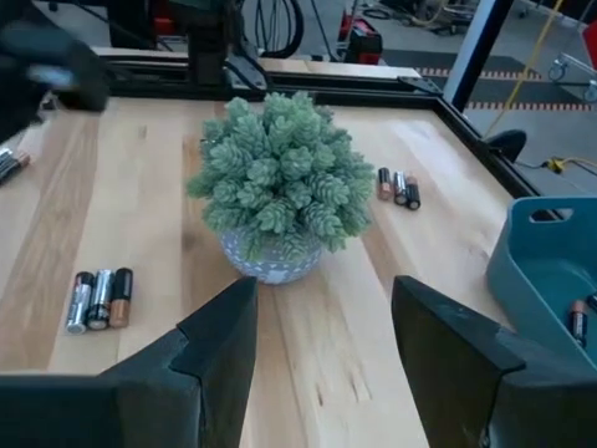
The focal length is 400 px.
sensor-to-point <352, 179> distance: 30 cm.
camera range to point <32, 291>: 30 cm.
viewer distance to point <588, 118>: 311 cm.
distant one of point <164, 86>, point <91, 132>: Point <164, 86>.
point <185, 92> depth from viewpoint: 57 cm.
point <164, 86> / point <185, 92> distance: 3 cm.
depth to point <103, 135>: 48 cm.
